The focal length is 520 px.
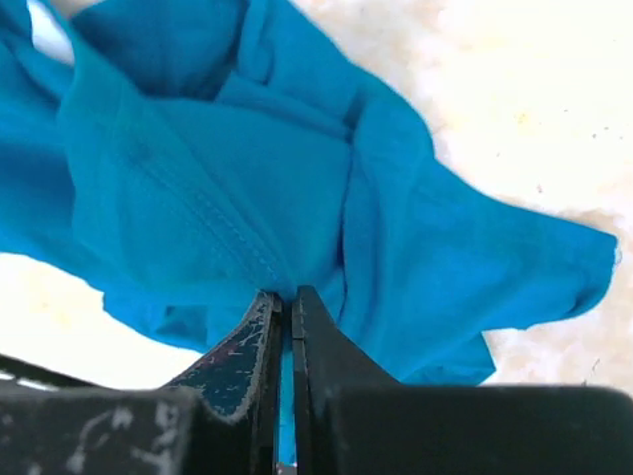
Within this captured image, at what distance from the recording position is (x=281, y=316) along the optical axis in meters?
0.126

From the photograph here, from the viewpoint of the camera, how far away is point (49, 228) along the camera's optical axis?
0.211m

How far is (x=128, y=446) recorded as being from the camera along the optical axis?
32mm

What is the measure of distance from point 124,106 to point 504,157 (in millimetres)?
192

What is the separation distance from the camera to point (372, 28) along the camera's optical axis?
260 millimetres

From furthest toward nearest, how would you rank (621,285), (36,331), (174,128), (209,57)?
(621,285), (36,331), (209,57), (174,128)

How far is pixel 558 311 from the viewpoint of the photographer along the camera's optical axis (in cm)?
27.1

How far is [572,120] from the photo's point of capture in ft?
0.914

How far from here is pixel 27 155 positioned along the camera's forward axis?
0.217m

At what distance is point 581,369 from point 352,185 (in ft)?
0.606

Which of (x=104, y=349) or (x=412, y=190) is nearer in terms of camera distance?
(x=412, y=190)

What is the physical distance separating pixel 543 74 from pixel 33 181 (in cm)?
25.3

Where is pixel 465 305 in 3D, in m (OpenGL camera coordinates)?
(0.072, -0.033, -0.252)

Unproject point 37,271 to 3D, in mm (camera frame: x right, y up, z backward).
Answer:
(-141, -17, -258)

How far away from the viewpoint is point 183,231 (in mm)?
182

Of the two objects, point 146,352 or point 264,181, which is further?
point 146,352

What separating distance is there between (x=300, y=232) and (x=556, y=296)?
14.2 centimetres
